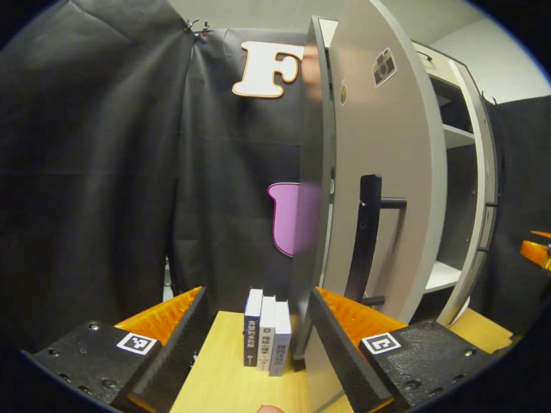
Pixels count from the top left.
Could you check if pixel (254, 173) is closer to the camera than 30 centimeters? Answer: no
depth from camera for pixel (346, 115)
Measure in cm. Digits only. Answer: 29.1
What is the depth value of pixel (187, 253), in cm? Digits only. Answer: 67.5
Of the two, pixel (257, 46) and pixel (358, 54), which is closest to the camera? Answer: pixel (358, 54)
